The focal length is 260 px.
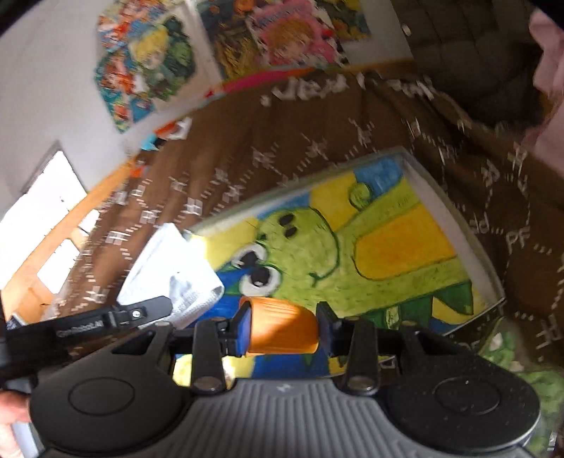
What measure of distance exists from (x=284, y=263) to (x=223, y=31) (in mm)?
829

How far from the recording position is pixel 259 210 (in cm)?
38.7

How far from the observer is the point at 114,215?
575mm

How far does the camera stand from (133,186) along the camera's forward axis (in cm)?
65.9

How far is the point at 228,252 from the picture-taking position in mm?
375

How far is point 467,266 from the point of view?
0.23 meters

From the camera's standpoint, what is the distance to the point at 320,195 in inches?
14.29

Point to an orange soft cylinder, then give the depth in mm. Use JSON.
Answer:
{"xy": [282, 329], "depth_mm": 120}

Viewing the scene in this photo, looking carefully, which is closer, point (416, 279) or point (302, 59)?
point (416, 279)

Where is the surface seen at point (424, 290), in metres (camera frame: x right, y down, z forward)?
(0.145, 0.048, 0.243)

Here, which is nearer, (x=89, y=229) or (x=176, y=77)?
(x=89, y=229)

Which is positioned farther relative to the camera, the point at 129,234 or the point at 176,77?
the point at 176,77

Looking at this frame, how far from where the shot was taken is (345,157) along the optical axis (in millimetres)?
360

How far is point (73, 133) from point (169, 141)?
102.6 centimetres

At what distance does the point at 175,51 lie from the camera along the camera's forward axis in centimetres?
69.3

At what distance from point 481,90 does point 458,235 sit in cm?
32.4

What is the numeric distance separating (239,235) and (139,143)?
0.91m

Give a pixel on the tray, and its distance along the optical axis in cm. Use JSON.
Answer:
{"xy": [447, 217], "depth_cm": 25.8}

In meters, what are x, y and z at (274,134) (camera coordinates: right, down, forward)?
(-0.017, -0.188, 0.418)

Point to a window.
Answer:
(42, 208)
